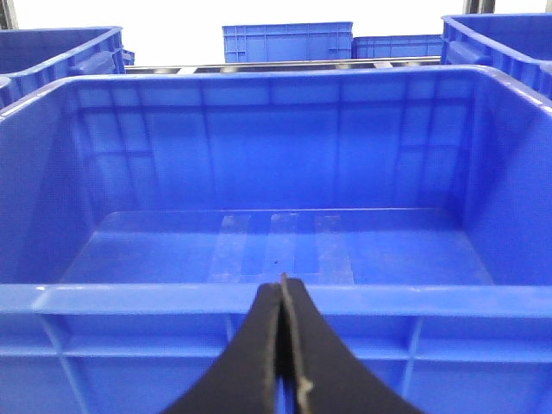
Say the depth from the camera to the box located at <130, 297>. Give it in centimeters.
15.1 cm.

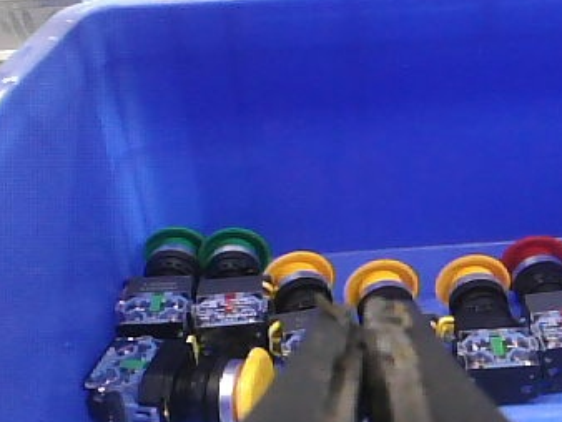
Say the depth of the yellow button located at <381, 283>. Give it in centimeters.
40.3 cm.

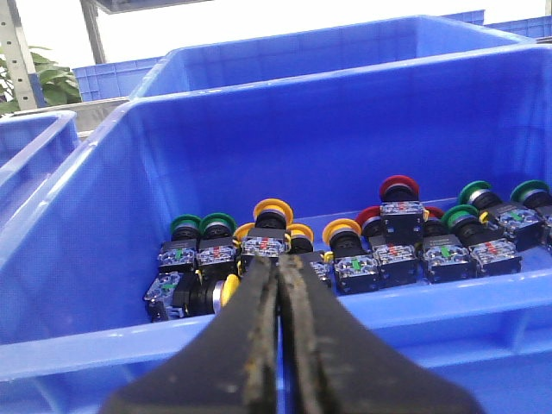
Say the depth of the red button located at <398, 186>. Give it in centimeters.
41.5 cm.

